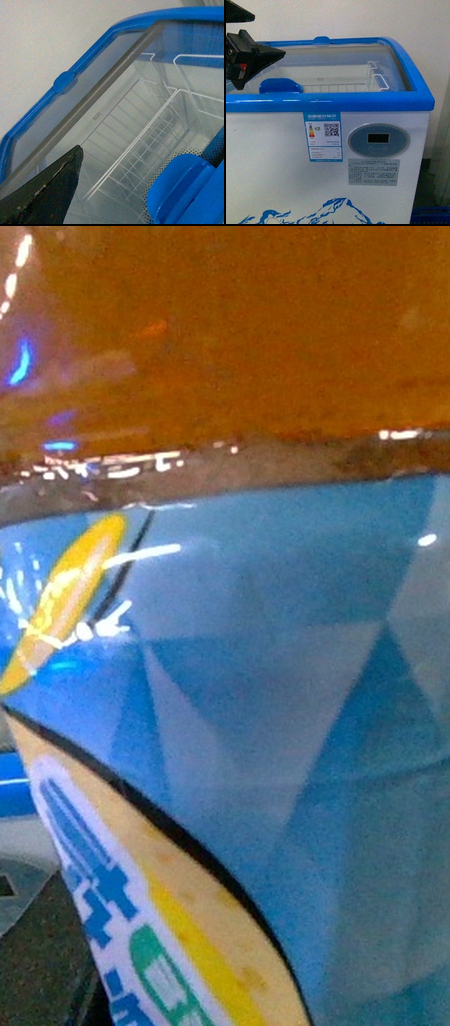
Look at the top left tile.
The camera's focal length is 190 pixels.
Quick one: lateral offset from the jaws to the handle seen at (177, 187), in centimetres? 2.5 cm right
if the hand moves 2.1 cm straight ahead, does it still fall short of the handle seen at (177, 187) Yes
